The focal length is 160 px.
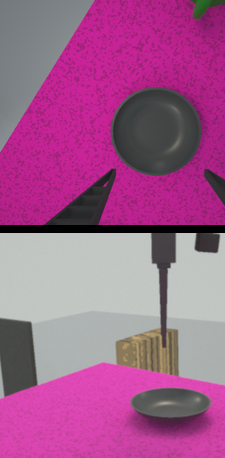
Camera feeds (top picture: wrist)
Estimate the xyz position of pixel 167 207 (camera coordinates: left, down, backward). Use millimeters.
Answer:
(-78, 135, -222)

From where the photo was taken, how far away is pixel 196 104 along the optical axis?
0.197m

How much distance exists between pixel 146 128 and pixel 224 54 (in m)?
0.137

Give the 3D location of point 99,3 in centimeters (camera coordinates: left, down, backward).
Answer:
(1.4, -13.7, -21.1)

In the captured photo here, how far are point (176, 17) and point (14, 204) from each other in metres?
0.348

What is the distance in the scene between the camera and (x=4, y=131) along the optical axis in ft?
4.078

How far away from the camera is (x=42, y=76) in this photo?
1135 mm

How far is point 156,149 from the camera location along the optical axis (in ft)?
0.695

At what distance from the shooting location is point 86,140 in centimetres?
23.7

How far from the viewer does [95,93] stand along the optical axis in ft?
0.743

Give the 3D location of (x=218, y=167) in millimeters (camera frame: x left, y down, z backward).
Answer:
(-144, 75, -199)

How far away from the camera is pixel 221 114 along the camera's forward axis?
0.190 m

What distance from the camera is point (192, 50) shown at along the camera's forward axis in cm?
19.0

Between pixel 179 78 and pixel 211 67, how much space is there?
43mm

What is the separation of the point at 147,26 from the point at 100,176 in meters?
0.211

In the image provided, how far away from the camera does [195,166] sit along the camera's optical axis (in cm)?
20.6
